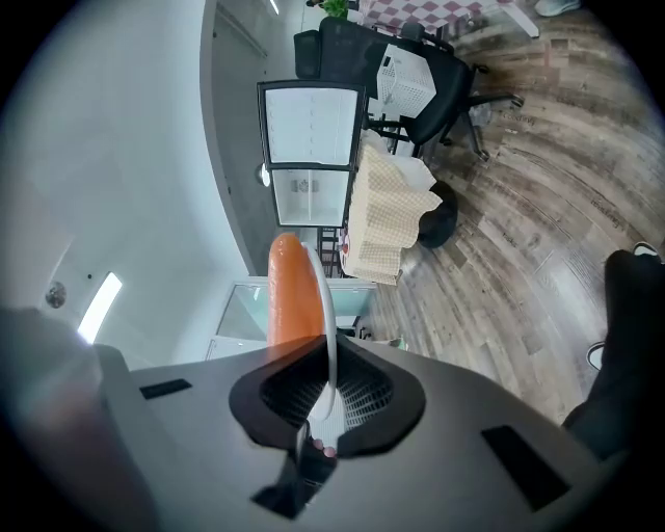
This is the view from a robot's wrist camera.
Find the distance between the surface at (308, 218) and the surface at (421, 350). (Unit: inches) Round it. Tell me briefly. Straight-line distance, the surface at (308, 218) to the surface at (421, 350): 58 inches.
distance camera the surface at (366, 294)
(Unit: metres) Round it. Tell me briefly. Seen from the camera, the surface at (366, 294) lies at a depth of 2.48 metres.
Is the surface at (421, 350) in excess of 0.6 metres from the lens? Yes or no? yes
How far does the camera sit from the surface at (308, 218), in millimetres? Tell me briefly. The distance between the lens and the surface at (308, 218) is 1004 millimetres.
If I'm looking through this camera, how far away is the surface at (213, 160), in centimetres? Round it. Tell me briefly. Seen from the camera, the surface at (213, 160) lies at a depth of 120 centimetres.
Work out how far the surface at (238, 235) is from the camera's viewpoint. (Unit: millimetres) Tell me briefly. The distance between the lens and the surface at (238, 235) is 1931 millimetres.
